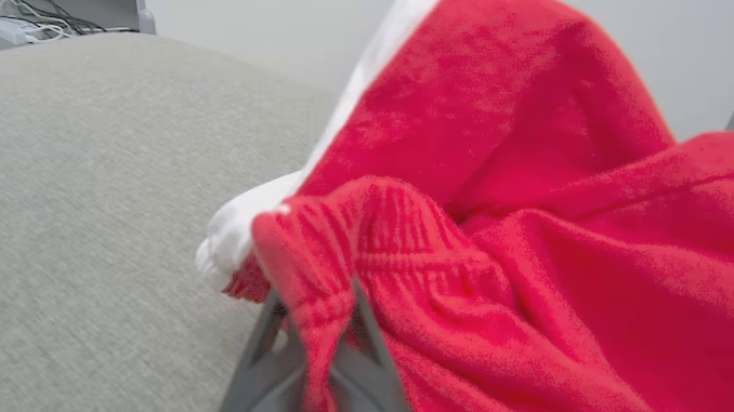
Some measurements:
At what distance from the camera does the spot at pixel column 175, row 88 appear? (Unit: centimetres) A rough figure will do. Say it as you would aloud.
Forty-three centimetres.

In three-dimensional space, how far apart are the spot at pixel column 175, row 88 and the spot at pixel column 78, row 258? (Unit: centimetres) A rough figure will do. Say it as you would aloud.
Twenty-three centimetres.

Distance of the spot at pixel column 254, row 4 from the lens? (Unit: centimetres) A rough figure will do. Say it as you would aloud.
Eighty-six centimetres.

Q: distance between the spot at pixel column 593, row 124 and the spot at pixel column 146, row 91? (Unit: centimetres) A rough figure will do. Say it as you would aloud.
Thirty-six centimetres.

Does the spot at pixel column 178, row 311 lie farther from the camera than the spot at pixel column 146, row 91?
No.

